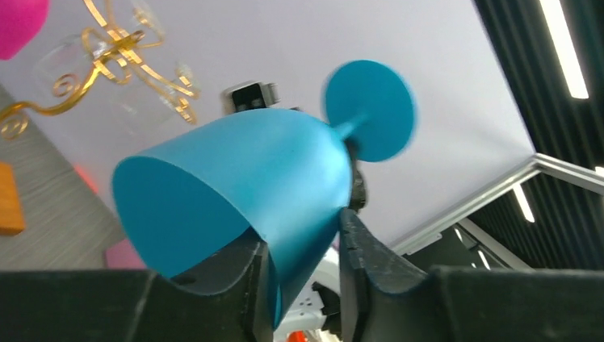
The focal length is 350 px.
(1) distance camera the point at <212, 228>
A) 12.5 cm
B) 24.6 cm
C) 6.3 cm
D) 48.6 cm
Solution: A
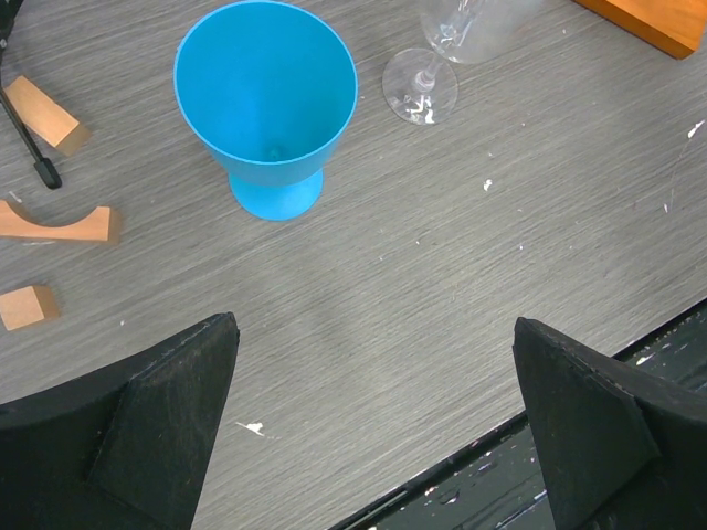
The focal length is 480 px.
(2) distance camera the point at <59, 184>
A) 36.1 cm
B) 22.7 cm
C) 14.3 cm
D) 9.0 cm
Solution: A
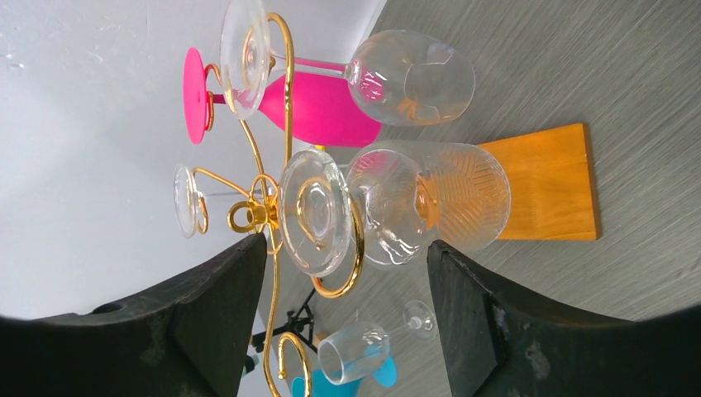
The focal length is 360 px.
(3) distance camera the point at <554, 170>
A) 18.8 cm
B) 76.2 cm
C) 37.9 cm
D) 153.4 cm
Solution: C
